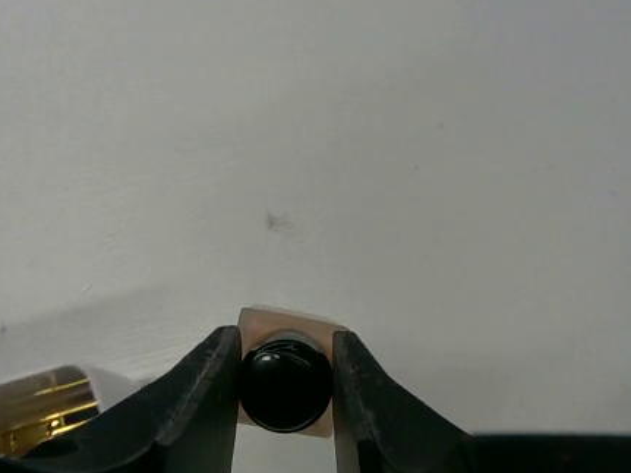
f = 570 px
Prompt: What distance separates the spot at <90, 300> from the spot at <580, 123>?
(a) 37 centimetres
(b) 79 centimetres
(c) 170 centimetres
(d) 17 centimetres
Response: a

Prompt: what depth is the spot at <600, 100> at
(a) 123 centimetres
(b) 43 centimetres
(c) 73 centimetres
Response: b

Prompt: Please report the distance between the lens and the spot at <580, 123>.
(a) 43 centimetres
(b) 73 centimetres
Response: a

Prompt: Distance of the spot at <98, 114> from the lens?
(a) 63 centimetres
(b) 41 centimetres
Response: b

